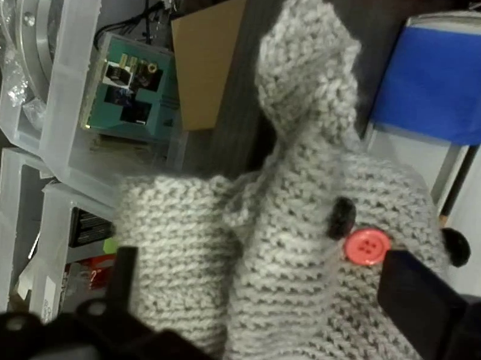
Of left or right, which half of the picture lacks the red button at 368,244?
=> left
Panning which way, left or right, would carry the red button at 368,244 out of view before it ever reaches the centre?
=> left
